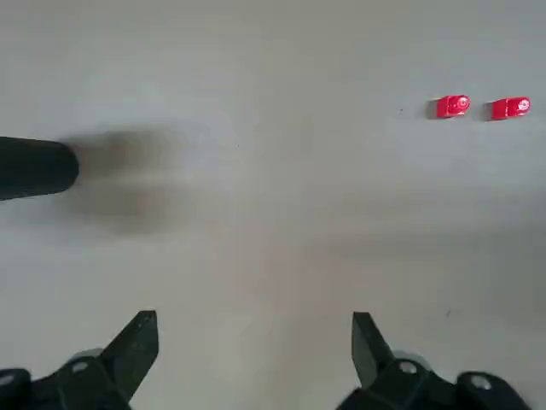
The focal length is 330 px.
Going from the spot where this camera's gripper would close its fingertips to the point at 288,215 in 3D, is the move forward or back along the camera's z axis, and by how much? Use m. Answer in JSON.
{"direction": "forward", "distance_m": 0.480}

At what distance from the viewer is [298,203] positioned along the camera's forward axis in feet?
2.06

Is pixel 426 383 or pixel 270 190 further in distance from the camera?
pixel 270 190

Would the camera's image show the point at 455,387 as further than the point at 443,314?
No

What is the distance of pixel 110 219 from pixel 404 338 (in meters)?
0.62

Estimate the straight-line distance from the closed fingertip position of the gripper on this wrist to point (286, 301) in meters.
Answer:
0.52

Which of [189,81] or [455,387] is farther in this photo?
[189,81]

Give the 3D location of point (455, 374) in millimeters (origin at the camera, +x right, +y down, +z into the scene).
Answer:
(369, 335, 666)

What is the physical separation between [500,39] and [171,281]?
74.3 centimetres

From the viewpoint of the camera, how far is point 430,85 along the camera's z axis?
1.920 ft

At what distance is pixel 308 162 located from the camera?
61.3 centimetres

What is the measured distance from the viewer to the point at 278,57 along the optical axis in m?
0.58

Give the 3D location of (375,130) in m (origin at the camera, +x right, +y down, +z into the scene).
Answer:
(0.185, -0.145, 0.602)

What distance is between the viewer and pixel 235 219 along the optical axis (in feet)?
2.08

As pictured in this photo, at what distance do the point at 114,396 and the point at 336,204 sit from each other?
0.57m

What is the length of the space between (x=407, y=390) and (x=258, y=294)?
23.21 inches

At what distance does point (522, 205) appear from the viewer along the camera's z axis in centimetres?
61.4

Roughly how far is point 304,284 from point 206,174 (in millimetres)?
286

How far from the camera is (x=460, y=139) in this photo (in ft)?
1.98

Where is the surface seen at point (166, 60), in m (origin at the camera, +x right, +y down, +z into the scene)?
(-0.191, -0.266, 0.585)

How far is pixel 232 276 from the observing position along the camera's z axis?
65.4cm

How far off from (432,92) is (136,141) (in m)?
0.55

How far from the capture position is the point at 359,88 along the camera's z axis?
1.942ft

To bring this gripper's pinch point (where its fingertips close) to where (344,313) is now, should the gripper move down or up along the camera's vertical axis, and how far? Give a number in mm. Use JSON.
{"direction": "down", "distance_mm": 157}

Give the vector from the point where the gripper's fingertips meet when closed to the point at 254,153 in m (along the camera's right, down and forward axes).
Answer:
(-0.028, -0.155, 0.456)
